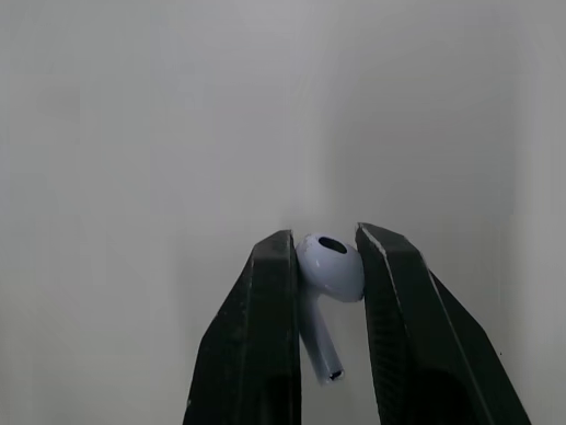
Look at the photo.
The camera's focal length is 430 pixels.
Is the point at (546, 320) nearer to the point the photo was taken from than the point at (316, 325)? Write 1 for yes and 0 for no.
Answer: 0
Find the depth of the point at (281, 139). Give it in cm.
Answer: 11.3 cm
How far from the camera would you say the point at (342, 173) is, in cm?
Answer: 11.3 cm
Find the real distance, not the image one, between the point at (342, 173) and the point at (281, 139). Give it in cm.
Answer: 1.8 cm
Quick check: how far is the point at (344, 251) from the point at (316, 325), in cm?
Answer: 1.7 cm
Determine the distance from the point at (481, 19) to the point at (513, 44). Give it in cm.
Answer: 1.1 cm
